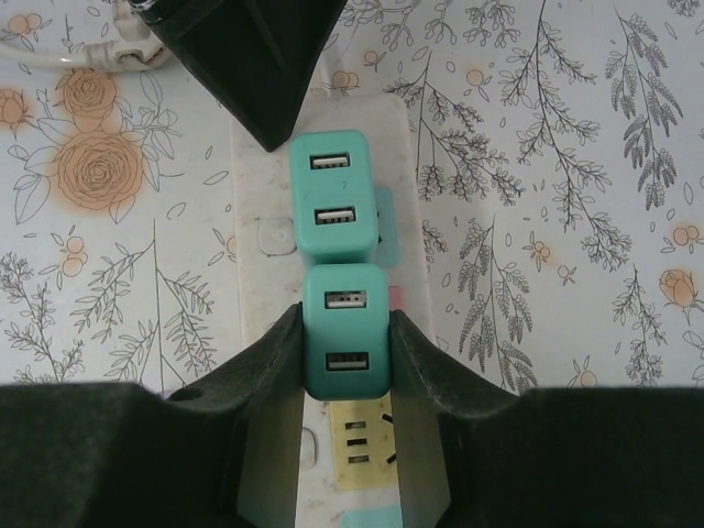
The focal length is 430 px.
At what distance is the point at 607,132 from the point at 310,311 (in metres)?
0.191

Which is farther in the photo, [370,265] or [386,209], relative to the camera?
[386,209]

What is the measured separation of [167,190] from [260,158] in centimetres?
6.0

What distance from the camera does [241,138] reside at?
0.182 metres

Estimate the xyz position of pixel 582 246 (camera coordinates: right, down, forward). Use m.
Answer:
(0.113, -0.008, 0.212)

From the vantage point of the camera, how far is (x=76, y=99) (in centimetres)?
21.5

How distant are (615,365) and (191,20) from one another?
0.725ft

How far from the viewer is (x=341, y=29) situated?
0.740 ft

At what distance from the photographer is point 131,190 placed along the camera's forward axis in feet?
0.686

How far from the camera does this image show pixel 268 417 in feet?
0.225

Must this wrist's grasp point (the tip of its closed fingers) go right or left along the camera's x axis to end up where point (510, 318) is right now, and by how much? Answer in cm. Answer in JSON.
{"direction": "right", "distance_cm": 7.7}

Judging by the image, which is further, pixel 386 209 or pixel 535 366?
pixel 535 366

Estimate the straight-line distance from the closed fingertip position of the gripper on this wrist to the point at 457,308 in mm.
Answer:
76

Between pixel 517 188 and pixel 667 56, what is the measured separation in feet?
0.373

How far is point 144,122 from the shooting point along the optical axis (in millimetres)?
214

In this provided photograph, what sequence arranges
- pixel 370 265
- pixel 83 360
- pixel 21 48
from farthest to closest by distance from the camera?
pixel 21 48
pixel 83 360
pixel 370 265

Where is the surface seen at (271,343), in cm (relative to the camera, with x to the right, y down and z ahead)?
(-2.0, 2.0, 10.7)

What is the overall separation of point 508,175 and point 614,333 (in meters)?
0.092

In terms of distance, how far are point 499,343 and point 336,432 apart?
0.292 ft

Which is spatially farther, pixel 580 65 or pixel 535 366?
pixel 580 65

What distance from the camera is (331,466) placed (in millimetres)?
165

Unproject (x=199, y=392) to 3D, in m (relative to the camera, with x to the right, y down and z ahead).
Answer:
(-0.027, 0.023, 0.075)

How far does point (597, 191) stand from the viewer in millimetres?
217

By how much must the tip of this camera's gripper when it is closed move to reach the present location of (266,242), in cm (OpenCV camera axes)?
(-3.4, -2.7, 2.6)

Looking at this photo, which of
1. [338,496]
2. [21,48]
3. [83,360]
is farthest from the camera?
[21,48]

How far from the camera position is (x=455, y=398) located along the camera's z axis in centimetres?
7.3

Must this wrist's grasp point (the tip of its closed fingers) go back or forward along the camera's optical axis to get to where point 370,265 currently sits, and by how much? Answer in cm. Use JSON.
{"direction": "back", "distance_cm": 2.0}
